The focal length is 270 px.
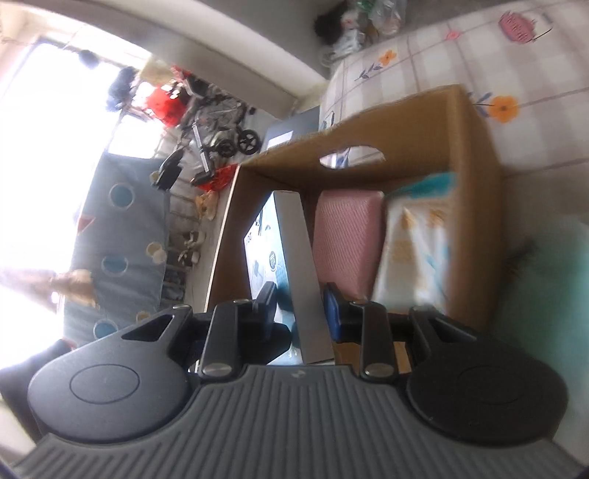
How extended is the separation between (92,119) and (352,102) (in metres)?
3.009

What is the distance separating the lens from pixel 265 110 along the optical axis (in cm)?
168.2

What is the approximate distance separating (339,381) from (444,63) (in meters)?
0.406

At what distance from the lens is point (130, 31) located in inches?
43.16

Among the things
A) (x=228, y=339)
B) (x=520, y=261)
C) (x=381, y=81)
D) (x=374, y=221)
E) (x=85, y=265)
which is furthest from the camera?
(x=85, y=265)

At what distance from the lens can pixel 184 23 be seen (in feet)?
3.832

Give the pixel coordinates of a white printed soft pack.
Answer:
[416,251]

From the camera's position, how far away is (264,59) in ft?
4.748

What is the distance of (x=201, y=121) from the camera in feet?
6.510

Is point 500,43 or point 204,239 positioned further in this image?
point 204,239

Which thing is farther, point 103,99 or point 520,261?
point 103,99

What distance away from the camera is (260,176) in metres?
0.400

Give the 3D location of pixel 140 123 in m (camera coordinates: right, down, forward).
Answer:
(-1.813, -1.195, 2.594)

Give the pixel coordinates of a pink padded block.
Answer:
[348,243]

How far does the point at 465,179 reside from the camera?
137mm

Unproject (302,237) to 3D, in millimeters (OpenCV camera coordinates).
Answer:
(2, 4, 139)

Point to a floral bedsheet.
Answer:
(515, 59)

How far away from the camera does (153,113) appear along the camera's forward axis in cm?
203.8

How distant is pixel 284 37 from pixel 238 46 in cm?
27.7

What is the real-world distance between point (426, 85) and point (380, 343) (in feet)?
1.211
